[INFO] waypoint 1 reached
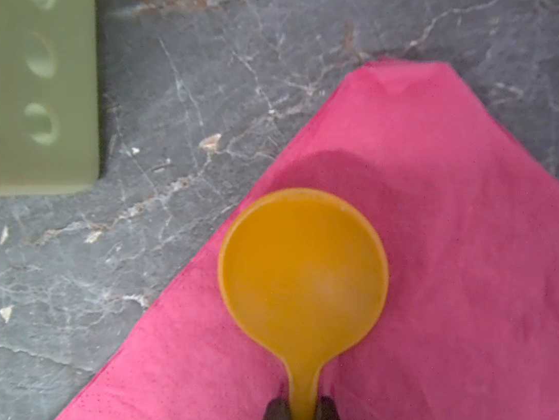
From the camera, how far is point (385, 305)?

87 millimetres.

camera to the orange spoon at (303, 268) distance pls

82 millimetres.

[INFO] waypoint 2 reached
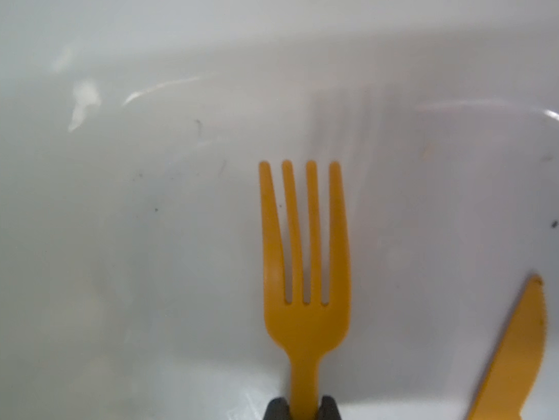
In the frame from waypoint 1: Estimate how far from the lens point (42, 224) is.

116 millimetres.

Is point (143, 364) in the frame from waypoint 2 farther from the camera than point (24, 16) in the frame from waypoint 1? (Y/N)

Y.

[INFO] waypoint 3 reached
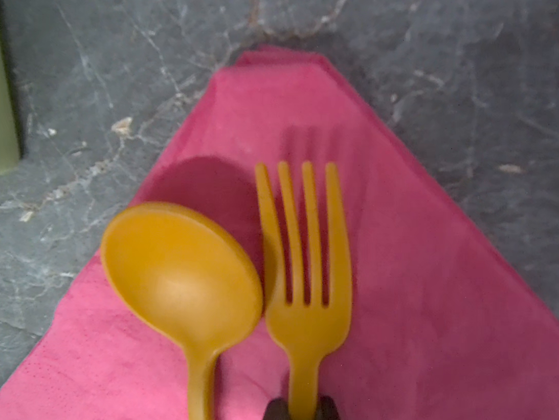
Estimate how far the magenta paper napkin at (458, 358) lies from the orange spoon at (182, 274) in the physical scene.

71 millimetres.

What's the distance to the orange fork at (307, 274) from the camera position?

84 millimetres.

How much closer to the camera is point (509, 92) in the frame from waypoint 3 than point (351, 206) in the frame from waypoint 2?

21 millimetres.

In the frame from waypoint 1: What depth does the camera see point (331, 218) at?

81 millimetres.

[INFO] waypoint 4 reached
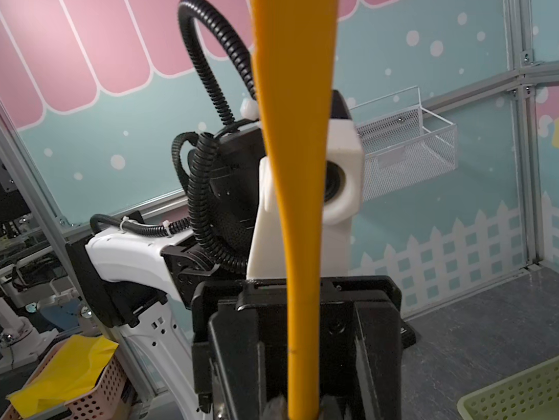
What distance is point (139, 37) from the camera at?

676 millimetres.

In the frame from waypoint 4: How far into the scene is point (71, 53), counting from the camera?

674 millimetres.

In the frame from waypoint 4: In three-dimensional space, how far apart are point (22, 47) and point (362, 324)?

790 millimetres.

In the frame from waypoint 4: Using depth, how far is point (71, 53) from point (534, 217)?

1052 millimetres.

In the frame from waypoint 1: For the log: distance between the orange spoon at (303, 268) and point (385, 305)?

25 millimetres.

